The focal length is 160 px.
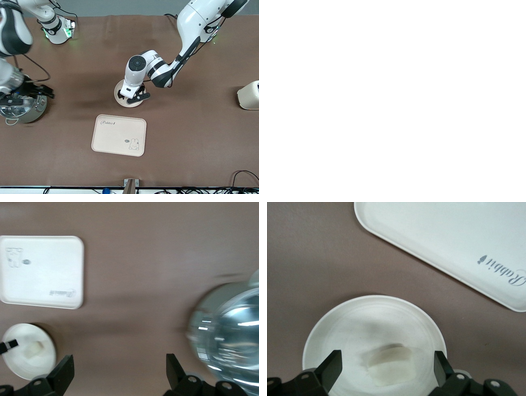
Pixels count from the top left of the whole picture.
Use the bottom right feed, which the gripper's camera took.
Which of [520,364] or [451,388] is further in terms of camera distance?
[520,364]

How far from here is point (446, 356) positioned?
221mm

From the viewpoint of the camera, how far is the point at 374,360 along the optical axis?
9.39 inches

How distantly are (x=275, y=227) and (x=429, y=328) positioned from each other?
24.4 centimetres

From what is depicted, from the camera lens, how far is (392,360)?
9.35 inches

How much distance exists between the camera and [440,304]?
23.7cm

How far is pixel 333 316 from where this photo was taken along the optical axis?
206 millimetres

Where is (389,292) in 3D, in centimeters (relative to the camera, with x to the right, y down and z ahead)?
(-1.2, -1.2, 22.7)

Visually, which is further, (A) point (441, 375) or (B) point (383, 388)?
(B) point (383, 388)

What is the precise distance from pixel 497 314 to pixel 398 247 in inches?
7.38

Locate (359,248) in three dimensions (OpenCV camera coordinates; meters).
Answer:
(-0.052, -0.071, 0.213)

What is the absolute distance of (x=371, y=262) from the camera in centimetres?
21.8

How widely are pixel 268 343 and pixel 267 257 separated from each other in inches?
4.74

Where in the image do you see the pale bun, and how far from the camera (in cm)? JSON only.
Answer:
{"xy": [390, 365], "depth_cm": 23.7}

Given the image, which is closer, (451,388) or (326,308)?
(451,388)

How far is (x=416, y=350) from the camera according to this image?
0.792 ft

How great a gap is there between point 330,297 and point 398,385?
17.4cm

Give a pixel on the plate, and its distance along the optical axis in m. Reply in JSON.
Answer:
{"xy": [368, 319], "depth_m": 0.226}

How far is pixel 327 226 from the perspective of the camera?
205 mm
